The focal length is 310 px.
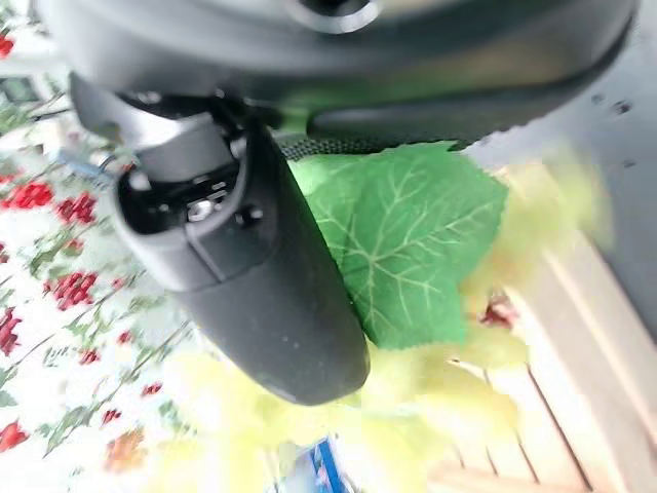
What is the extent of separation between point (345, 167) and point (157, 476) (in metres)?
0.121

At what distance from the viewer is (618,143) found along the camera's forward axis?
9.42 inches

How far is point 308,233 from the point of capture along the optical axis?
0.061m

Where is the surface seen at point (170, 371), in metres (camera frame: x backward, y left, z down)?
(-0.097, 0.048, 0.036)

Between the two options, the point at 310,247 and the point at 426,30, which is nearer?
the point at 426,30

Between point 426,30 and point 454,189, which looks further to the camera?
point 454,189

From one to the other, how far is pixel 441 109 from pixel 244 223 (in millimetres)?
41

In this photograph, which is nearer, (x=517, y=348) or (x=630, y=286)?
(x=517, y=348)

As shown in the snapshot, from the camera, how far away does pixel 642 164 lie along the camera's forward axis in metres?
0.230

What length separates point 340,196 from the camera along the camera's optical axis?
0.263 ft

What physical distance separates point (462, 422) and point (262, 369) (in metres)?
0.068

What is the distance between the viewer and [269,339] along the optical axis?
62mm

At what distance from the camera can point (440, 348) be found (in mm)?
100

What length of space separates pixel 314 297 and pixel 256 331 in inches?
0.52

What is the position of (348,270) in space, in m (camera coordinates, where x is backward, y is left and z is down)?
(-0.080, -0.006, 0.004)

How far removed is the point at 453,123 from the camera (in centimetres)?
6.2

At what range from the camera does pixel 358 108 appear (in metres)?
0.055

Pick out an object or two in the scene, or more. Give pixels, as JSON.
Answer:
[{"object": "green leaf", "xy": [406, 236]}]
